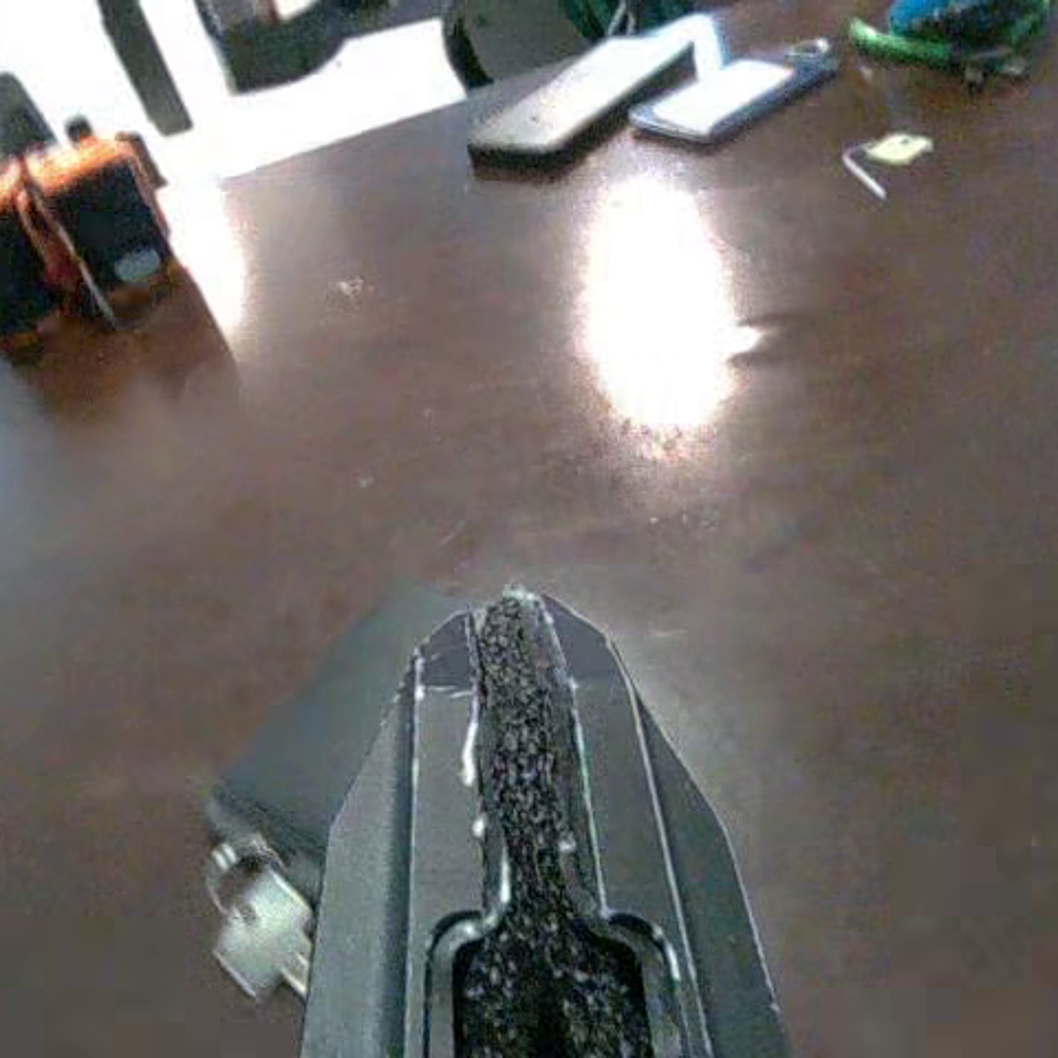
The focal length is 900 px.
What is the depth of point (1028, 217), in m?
0.35
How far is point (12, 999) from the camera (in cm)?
24.0
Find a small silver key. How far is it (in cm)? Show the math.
Pixel: (267, 931)
Edge pixels: (256, 845), (266, 997)
Size in the image = √((266 − 256)² + (997 − 845)²) = 152 px
Real size ≈ 4.1 cm
Distance from the camera = focal length × real size / size in the image = 900 × 4.1 / 152 = 24.3 cm
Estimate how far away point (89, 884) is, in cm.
25.9
